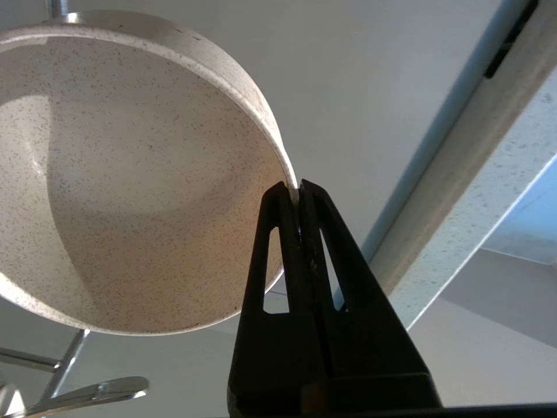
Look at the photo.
From the viewpoint of this photo, pixel <379, 118> is 26.5 cm away.
Pixel <61, 158> lies at a distance from pixel <50, 142> of about 0.9 cm.
Of pixel <151, 223> and pixel <50, 142>, the camera is farther from pixel <151, 223>.
Between pixel <61, 158> and pixel <475, 375>, the one closer to the camera is pixel <61, 158>.
Pixel <233, 236> lies at roughly 17.6 cm from the camera.
